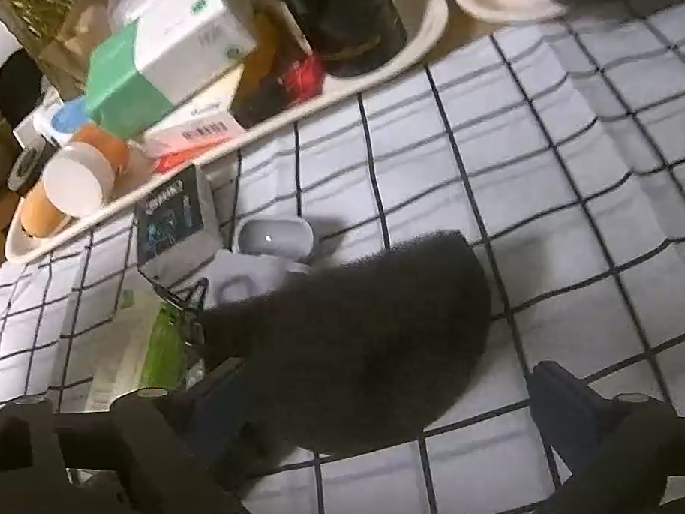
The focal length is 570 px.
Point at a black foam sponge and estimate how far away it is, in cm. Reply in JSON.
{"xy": [365, 350], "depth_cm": 19.4}
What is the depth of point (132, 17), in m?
0.411
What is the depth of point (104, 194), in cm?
38.2
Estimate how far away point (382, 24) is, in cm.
35.5
